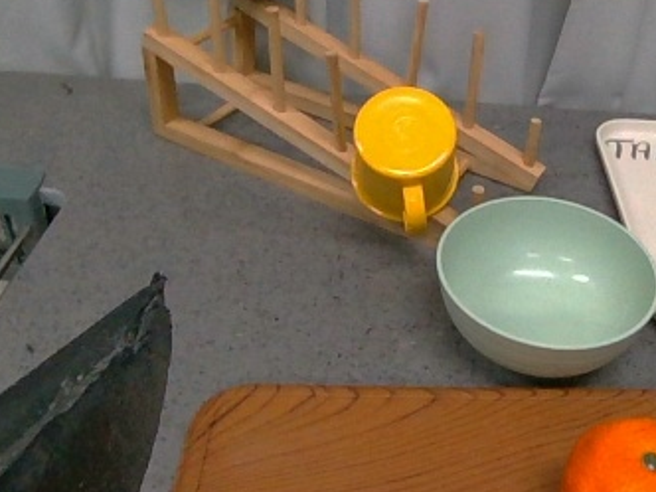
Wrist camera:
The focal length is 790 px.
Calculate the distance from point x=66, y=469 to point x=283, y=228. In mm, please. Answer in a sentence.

Point x=283, y=228 lies at a distance from point x=66, y=469 of about 519 millimeters.

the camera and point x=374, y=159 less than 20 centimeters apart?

No.

